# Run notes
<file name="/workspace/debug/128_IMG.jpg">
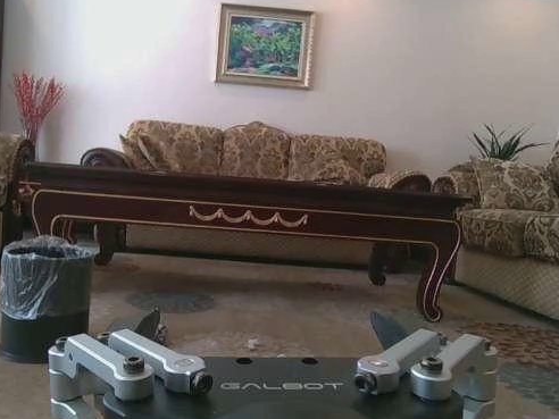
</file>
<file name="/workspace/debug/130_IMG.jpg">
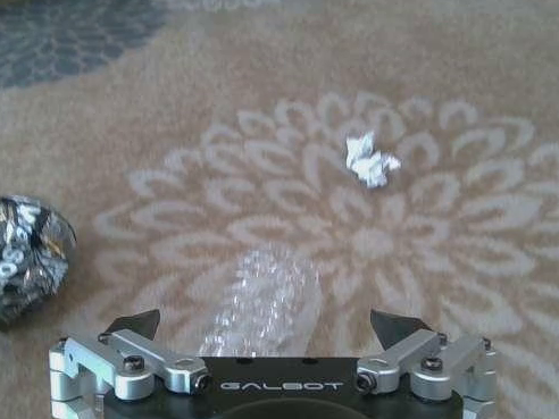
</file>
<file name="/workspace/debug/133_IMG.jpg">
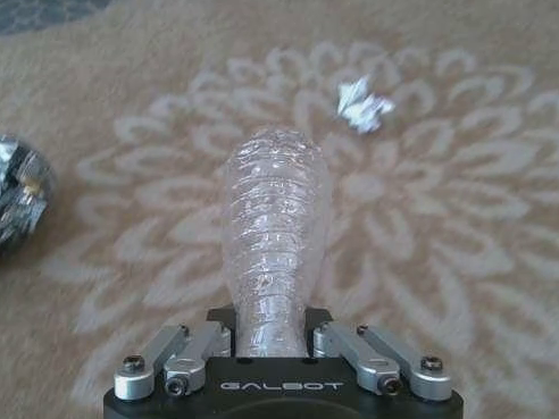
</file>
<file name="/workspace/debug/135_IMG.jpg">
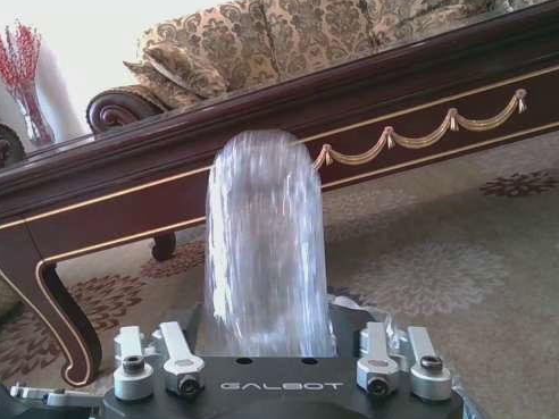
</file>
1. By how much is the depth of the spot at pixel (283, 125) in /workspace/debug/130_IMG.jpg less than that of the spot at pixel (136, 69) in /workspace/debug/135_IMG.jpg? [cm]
158
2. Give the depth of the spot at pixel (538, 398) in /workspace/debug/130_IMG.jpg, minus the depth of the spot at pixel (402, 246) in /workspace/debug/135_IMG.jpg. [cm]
-96
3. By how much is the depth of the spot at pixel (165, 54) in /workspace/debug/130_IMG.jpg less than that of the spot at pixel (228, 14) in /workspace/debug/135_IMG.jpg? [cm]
180
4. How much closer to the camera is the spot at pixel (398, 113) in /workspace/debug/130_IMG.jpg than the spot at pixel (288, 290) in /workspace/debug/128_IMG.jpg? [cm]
167
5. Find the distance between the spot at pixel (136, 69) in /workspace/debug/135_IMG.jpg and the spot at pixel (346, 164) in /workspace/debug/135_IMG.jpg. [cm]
156
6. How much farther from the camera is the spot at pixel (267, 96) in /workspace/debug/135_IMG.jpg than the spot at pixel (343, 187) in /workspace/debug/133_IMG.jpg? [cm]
42
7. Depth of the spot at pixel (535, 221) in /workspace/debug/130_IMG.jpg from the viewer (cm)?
35
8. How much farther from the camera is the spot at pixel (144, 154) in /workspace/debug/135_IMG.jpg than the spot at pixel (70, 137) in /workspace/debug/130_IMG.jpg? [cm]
34
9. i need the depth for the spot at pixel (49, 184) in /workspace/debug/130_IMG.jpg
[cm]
41
